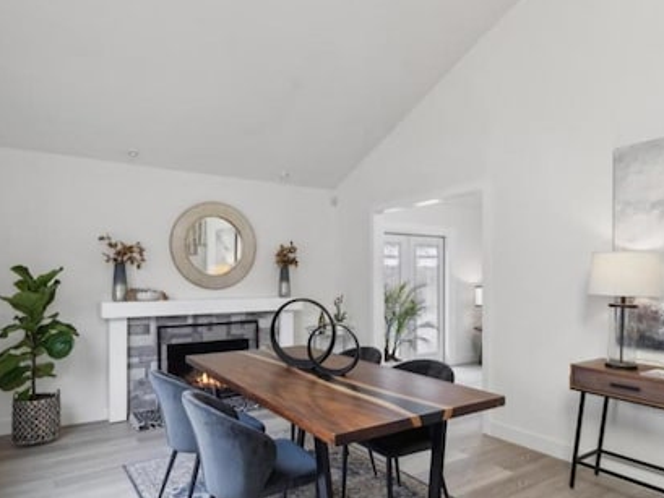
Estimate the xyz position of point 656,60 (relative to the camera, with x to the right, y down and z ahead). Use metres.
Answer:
(1.96, -1.13, 2.94)

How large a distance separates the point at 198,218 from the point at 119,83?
4.99 ft

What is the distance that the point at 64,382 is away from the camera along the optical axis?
4022 millimetres

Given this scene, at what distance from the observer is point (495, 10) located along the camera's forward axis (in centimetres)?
378

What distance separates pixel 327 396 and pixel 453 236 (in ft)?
16.9

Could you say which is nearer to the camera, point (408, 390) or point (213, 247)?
point (408, 390)

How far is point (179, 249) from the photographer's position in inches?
184

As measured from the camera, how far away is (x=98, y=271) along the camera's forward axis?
427cm

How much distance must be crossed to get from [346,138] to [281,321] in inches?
81.1

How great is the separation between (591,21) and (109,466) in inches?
175

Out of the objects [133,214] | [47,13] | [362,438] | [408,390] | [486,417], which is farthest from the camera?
[133,214]

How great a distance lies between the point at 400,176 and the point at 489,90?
3.99 ft

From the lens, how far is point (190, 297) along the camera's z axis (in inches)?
187

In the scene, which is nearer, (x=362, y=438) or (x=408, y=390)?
(x=362, y=438)

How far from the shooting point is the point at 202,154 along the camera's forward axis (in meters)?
4.60

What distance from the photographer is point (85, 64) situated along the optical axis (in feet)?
11.2

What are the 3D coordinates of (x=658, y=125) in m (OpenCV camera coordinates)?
(1.97, -0.73, 2.90)

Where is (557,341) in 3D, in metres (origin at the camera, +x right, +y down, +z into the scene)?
(1.63, 0.67, 3.35)

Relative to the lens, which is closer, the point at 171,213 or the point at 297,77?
the point at 297,77

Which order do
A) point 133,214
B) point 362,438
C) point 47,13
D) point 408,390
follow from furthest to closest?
point 133,214 > point 47,13 > point 408,390 > point 362,438

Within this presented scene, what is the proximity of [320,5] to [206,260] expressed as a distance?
261cm

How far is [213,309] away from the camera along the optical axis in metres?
4.59

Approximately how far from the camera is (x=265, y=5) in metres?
3.31
